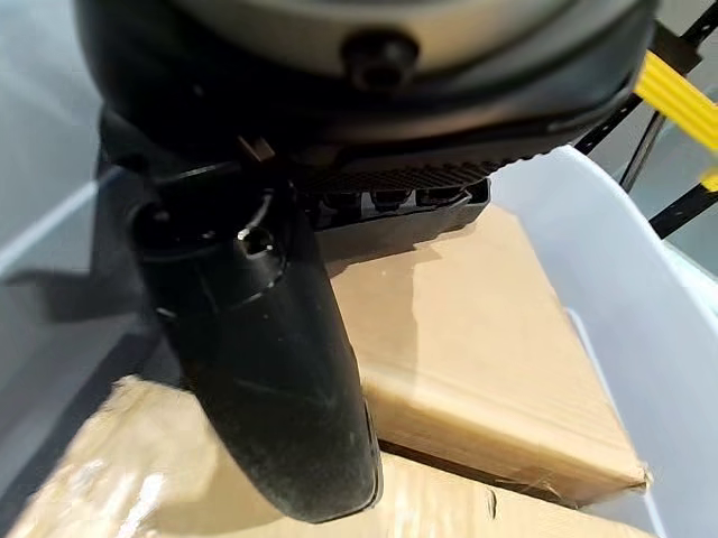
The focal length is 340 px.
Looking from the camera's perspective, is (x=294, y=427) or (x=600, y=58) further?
(x=294, y=427)

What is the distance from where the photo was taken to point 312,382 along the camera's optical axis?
0.065 metres

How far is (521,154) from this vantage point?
6.2 cm

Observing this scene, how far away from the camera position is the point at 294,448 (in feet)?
0.235

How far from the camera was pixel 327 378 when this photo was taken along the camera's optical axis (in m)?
0.067

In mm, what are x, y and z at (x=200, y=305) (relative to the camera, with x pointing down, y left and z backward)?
(4, 26, -56)

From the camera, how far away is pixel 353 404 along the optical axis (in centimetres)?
7.4

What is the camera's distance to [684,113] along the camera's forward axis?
0.579m

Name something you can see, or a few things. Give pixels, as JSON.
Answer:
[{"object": "cartons", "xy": [484, 370]}, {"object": "box", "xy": [499, 348]}]

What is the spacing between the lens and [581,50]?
1.80 inches

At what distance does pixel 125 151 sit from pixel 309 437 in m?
0.062

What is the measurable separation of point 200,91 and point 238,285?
1.12 inches

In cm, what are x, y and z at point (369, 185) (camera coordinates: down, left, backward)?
(-2.0, -0.2, -6.9)

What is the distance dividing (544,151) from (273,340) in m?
0.061

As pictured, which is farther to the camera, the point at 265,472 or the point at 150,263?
the point at 265,472

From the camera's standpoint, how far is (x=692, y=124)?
0.587 m

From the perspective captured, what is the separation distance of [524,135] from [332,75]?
1.32 inches
